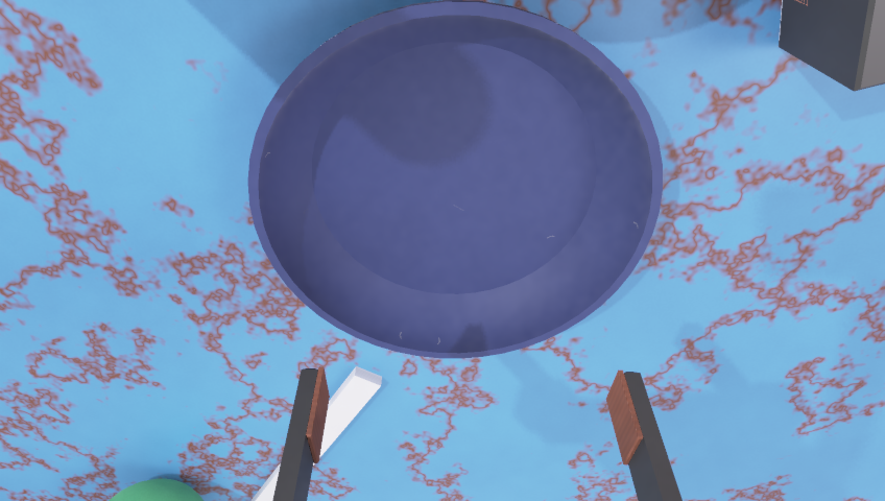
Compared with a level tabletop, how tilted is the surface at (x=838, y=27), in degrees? 90
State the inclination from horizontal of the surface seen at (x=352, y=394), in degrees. 0
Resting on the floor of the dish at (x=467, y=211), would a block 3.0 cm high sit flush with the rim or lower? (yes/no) No.
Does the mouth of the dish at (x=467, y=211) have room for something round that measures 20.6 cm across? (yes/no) No.
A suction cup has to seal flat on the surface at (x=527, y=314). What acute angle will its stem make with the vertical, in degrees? 60
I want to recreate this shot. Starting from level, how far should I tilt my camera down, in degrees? 54
